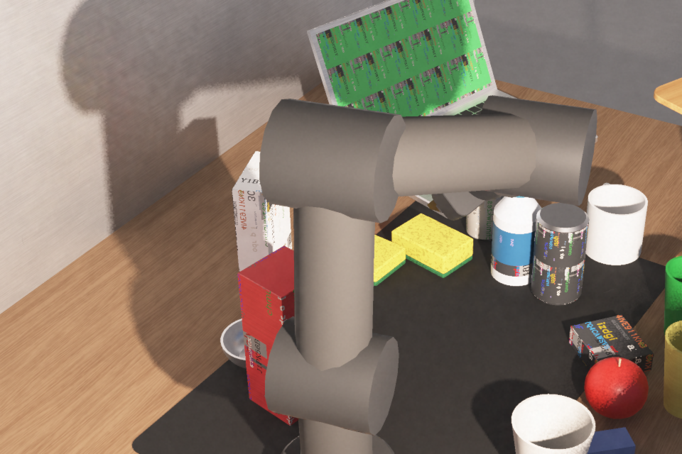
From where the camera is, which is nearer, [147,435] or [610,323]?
[147,435]

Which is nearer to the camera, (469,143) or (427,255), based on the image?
(469,143)

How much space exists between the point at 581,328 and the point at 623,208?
26.0 cm

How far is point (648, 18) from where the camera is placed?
175.25 inches

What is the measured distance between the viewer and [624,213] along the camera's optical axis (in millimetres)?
1664

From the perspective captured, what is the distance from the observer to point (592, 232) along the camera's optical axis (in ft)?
5.32

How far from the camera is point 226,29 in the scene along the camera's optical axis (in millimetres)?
1822

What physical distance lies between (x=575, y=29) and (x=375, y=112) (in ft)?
11.40

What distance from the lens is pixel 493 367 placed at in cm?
145.7

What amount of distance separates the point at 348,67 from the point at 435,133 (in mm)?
759

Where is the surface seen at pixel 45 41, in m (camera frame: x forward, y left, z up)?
(1.503, 0.373, 0.234)

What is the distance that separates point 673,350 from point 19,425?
2.477 ft

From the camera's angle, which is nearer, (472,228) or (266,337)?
(266,337)

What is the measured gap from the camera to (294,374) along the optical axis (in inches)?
46.02

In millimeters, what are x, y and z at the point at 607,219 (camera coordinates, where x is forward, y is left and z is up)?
(1592, -355, 10)

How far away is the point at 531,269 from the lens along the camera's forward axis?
5.202 ft

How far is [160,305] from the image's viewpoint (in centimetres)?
158.2
